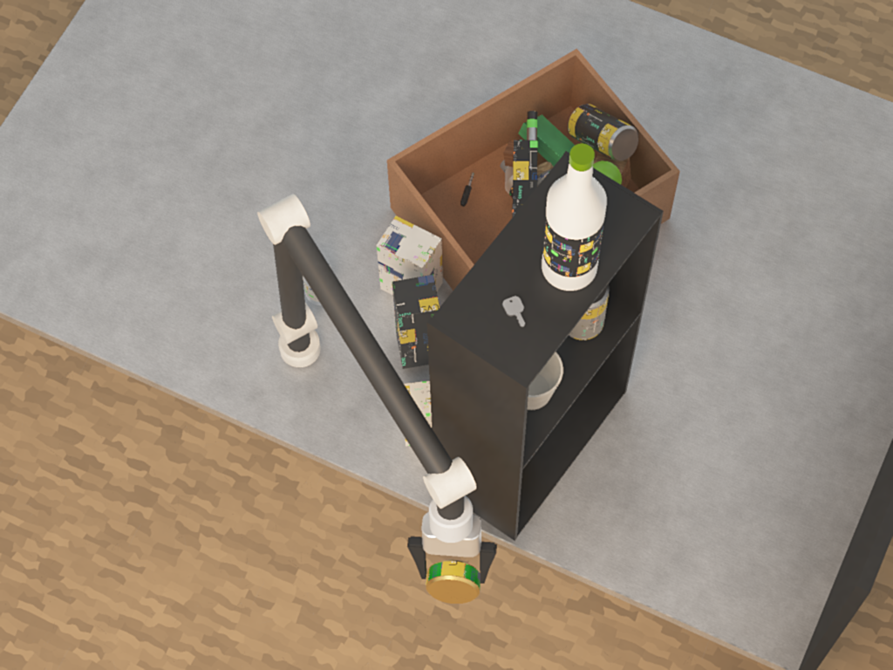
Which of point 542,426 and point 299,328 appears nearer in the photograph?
point 542,426

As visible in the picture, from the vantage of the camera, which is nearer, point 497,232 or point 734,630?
point 734,630

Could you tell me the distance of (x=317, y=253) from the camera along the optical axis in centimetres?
263.8

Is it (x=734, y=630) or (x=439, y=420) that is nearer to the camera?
(x=439, y=420)

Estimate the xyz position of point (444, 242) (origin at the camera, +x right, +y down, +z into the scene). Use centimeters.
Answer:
(-0.4, -15.5, 308.9)

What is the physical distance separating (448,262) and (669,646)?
0.95 meters

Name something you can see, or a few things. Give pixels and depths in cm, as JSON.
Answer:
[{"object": "key", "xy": [514, 309], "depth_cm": 247.5}, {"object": "battery", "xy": [532, 126], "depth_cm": 321.2}]

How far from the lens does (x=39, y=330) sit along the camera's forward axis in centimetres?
318.6

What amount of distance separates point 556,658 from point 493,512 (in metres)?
0.70

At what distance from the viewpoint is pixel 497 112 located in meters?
3.21

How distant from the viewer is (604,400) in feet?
10.21

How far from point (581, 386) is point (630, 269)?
0.20 meters

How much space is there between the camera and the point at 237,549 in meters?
3.66

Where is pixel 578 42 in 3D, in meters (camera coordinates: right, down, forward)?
(0.247, -0.547, 3.422)

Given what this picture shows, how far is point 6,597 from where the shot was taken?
11.879 ft

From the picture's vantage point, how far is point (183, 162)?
3.32 metres

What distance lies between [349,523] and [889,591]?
107.8cm

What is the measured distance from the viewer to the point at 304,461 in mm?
3735
